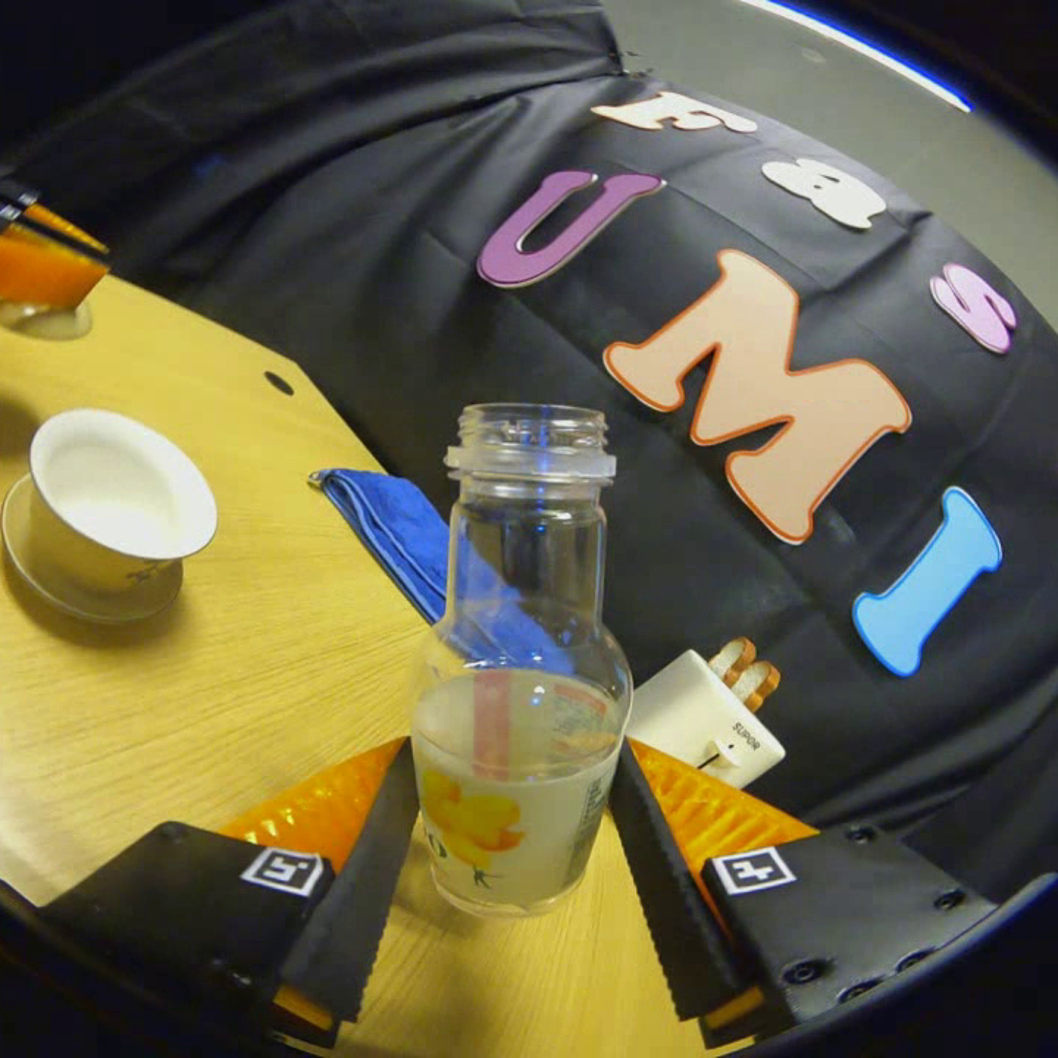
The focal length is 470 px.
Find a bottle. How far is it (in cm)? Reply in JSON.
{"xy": [523, 673], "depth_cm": 8.8}
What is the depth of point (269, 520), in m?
0.326
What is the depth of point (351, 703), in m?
0.241
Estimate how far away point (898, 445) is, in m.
0.445
